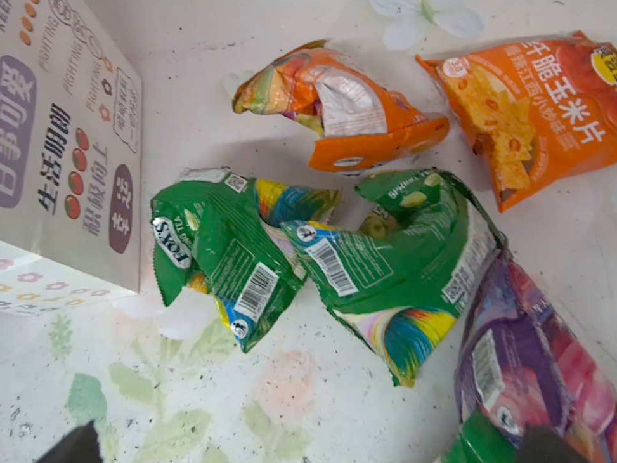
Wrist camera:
Q1. Find the depth of the purple packet at pixel (x=528, y=371). In millimetres, please. Reply in plain English.
A1. The camera is separated from the purple packet at pixel (x=528, y=371) by 188 mm.

Q2. I'd like the distance from the camera to the point at (x=394, y=144). In millimetres, please. Reply in plain English.
A2. The estimated depth of the point at (x=394, y=144) from the camera is 299 mm.

Q3. What's the camera depth reading for the crumpled orange packet at pixel (x=344, y=114)? In millimetres, please. Reply in plain English.
A3. The depth of the crumpled orange packet at pixel (x=344, y=114) is 277 mm.

Q4. How far into the scene is the flat orange packet at pixel (x=548, y=114), counting from the camera? In millimetres, please. Reply in plain English.
A4. The depth of the flat orange packet at pixel (x=548, y=114) is 298 mm.

Q5. Check the photo: how much farther is the point at (x=372, y=65) than the point at (x=560, y=187)? In millimetres, please. Reply in plain English.
A5. The additional distance from the camera to the point at (x=372, y=65), beyond the point at (x=560, y=187), is 64 mm.

Q6. Which is further into the scene, the point at (x=506, y=458) or the point at (x=46, y=54)? Reply in plain English.
A6. Between the point at (x=506, y=458) and the point at (x=46, y=54), the object deeper in the scene is the point at (x=46, y=54).

